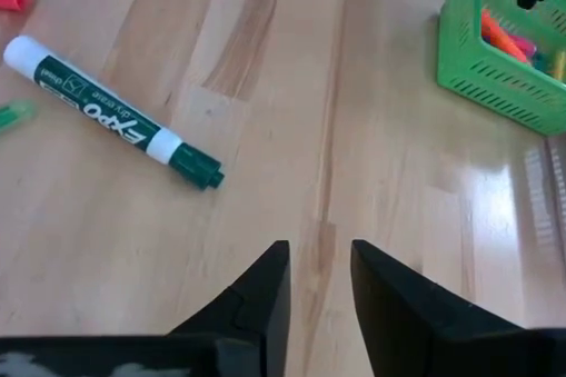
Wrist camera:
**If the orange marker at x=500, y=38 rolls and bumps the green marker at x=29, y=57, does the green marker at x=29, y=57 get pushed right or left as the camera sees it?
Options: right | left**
left

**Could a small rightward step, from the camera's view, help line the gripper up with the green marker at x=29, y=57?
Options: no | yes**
no

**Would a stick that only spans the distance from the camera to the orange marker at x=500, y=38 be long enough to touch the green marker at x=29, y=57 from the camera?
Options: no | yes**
yes

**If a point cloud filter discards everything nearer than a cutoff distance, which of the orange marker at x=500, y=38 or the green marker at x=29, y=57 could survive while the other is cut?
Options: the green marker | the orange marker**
the orange marker

